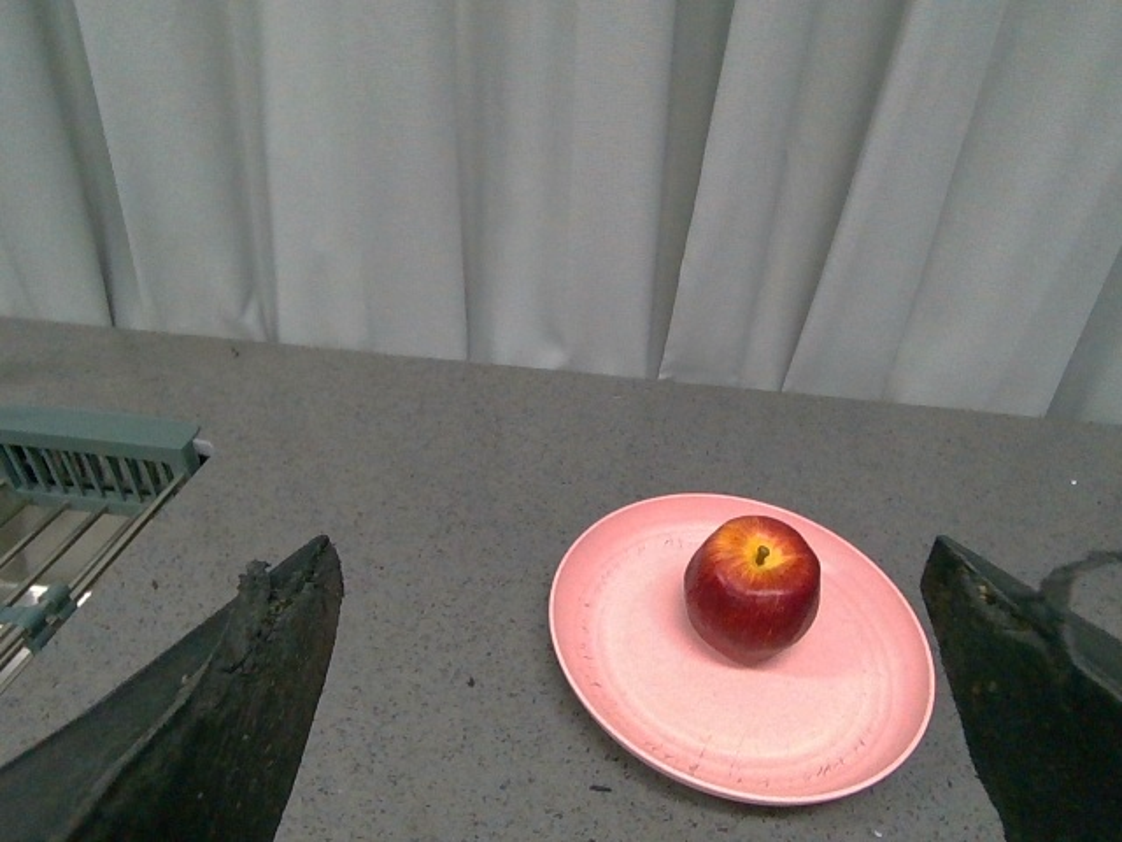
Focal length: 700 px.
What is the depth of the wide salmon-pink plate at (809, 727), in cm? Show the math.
True size ~ 22.2 cm
Edges: (553, 586), (929, 712)
Apparent size = sqrt((929 - 553)**2 + (712 - 586)**2) = 397 px
Depth = focal length * true size / apparent size = 700 * 22.2 / 397 = 39.1 cm
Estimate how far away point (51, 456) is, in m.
0.616
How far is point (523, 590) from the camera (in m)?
0.471
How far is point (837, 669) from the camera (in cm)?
42.2
